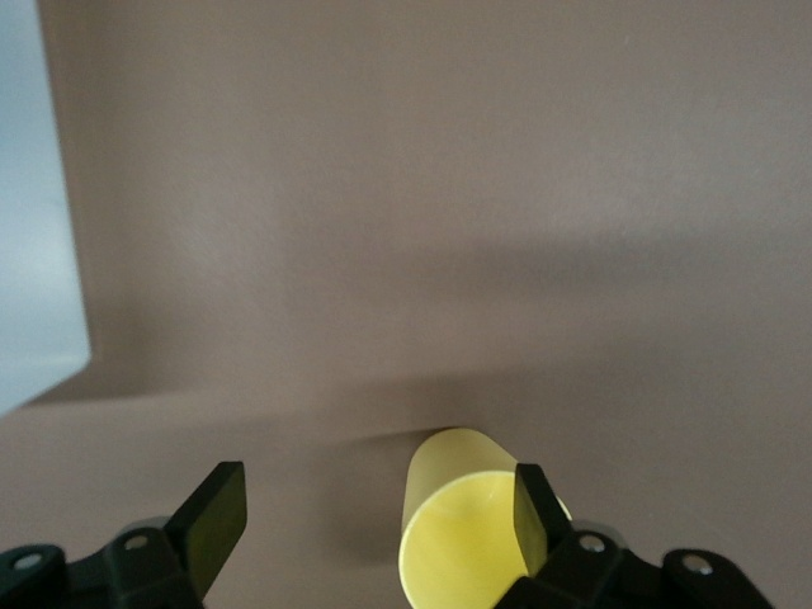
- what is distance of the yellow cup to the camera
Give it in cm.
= 25.4
